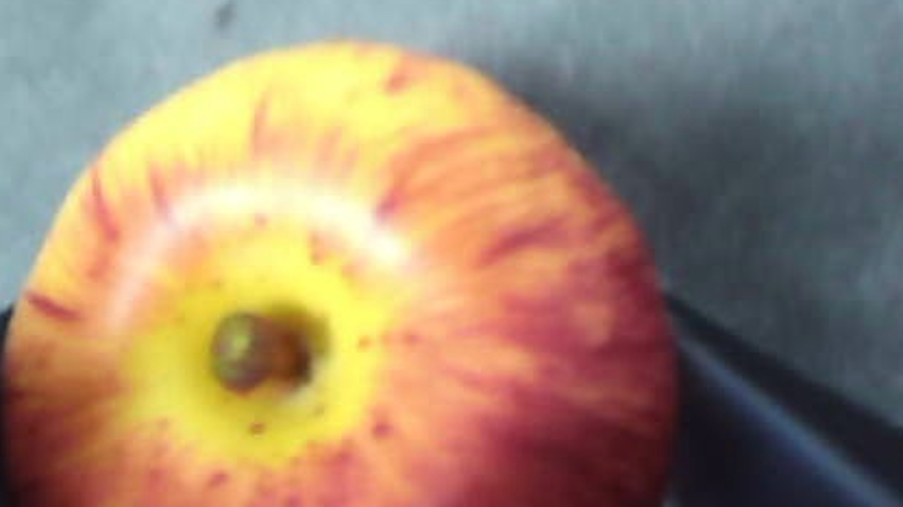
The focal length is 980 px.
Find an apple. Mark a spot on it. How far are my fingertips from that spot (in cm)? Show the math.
Where the fingertips would meet: at (358, 312), depth ≈ 13.4 cm
Apple: at (338, 316), depth ≈ 8.7 cm
Ahead = object depth − fingertip depth = 8.7 − 13.4 = -4.7 cm
Right of the fingertips ≈ -0.2 cm
Down from the fingertips ≈ -0.9 cm
Straight-line distance = √(ahead² + right² + down²) = √((-4.7)² + (-0.2)² + (-0.9)²) = 4.8 cm
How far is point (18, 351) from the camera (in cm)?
10.1
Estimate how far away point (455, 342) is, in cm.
8.4
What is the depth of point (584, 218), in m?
0.091
